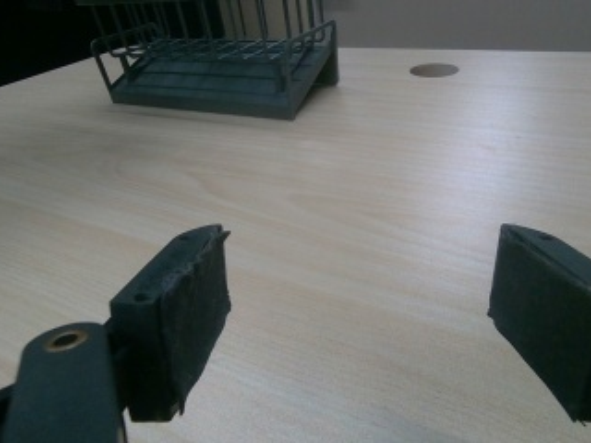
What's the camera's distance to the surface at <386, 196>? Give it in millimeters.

roughly 225 mm

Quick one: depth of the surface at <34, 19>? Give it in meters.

roughly 0.795 m

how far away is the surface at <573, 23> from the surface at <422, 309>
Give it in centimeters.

roughly 179.3 cm

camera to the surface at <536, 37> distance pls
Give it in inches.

roughly 59.9 in

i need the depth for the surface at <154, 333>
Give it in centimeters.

roughly 6.6 cm

